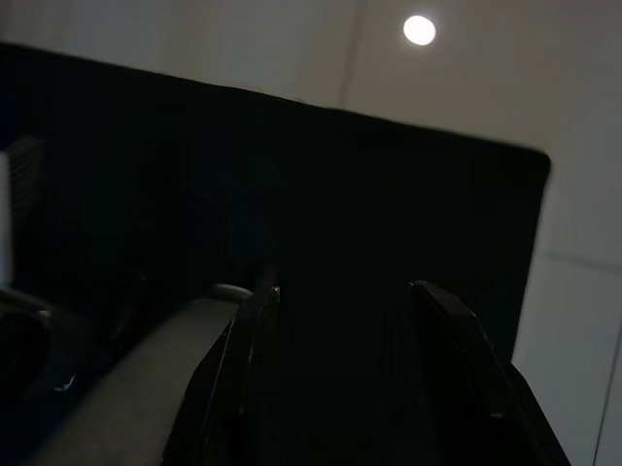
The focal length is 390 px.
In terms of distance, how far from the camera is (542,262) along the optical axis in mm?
660

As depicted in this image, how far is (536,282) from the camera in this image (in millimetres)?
658

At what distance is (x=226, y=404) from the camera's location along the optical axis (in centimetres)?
7.1

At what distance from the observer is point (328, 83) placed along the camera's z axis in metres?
0.684

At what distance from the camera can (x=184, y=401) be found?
0.234 feet

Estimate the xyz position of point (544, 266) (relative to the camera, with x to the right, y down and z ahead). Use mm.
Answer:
(408, 62, 659)

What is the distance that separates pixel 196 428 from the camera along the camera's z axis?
0.067m

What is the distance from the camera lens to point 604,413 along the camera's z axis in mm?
646

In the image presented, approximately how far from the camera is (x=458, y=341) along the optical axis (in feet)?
0.263

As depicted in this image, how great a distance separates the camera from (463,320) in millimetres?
85

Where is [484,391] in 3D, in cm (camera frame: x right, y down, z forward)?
(3.3, 2.9, 7.1)

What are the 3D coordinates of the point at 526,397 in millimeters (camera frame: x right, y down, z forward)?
(40, 30, 71)

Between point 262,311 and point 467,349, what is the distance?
0.046m

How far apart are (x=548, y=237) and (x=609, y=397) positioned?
0.280 metres
